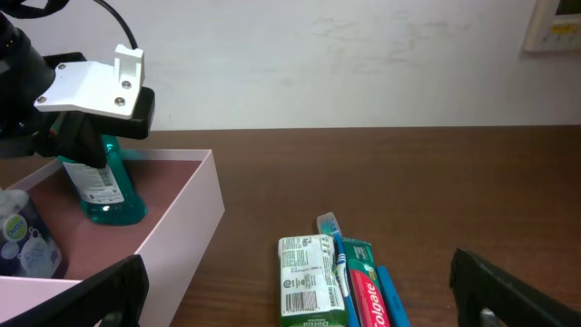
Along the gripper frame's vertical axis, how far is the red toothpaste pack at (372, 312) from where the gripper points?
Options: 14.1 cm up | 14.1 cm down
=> 14.1 cm down
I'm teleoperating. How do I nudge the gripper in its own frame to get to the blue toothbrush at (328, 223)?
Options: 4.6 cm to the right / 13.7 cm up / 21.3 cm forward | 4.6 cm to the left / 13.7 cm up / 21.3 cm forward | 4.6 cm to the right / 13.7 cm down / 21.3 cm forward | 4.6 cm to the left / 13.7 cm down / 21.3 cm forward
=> 4.6 cm to the right / 13.7 cm down / 21.3 cm forward
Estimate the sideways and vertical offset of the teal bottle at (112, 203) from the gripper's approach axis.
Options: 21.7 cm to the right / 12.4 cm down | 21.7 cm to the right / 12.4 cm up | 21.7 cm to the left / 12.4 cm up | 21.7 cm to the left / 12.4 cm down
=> 21.7 cm to the left / 12.4 cm down
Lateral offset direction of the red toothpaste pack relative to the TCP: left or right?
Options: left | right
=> right
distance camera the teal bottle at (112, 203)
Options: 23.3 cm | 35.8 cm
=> 35.8 cm
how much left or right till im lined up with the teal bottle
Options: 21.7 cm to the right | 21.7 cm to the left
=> 21.7 cm to the left
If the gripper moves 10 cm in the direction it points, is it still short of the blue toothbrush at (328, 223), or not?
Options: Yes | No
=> Yes
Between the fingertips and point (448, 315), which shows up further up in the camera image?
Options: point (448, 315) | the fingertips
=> the fingertips
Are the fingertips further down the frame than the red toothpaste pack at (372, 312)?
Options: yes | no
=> no
